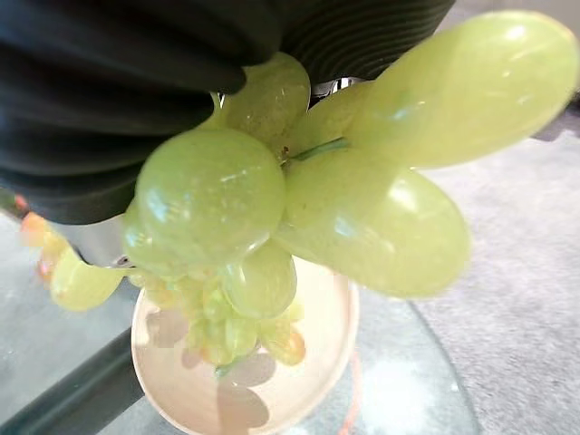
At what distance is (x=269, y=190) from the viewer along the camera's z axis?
0.062 meters

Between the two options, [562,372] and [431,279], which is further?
[562,372]

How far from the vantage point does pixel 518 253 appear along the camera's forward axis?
0.713 meters

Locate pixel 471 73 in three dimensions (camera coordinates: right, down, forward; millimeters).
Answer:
(30, -24, 45)

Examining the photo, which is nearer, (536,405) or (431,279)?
(431,279)

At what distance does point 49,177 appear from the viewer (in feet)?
0.171

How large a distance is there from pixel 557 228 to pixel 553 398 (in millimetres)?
416

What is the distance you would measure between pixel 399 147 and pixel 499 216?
91.1 centimetres

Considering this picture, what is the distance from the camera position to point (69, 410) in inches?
10.34

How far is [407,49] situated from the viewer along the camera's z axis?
0.212 ft

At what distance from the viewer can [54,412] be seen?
26.2 centimetres

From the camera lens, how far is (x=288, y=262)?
0.307 feet

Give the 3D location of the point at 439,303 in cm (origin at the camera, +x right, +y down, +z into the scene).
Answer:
(37.4, 16.3, 66.9)

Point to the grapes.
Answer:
(271, 207)

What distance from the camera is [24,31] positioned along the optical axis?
35 millimetres

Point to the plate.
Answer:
(180,390)

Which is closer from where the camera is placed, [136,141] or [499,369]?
[136,141]

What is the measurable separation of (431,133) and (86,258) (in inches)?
3.84
